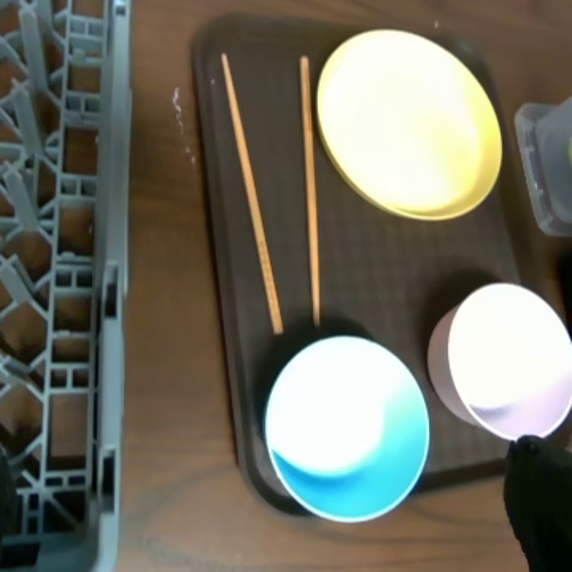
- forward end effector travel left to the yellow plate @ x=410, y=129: 41.6 centimetres
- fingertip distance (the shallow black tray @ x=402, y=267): 37.0 centimetres
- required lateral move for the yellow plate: right
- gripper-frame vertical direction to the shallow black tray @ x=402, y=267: down
